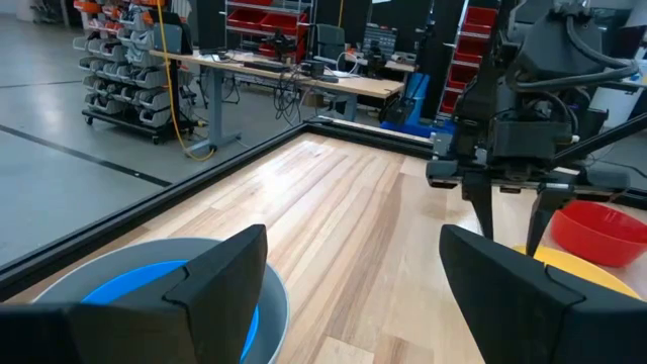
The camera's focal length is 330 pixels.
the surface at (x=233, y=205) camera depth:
0.44 m.
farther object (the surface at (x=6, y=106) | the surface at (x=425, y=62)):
The surface at (x=425, y=62).
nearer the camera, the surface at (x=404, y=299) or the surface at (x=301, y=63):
The surface at (x=404, y=299).
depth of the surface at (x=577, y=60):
0.27 m.
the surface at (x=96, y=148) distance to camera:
2.61 m.
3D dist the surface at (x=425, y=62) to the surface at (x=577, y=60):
4.75 m.
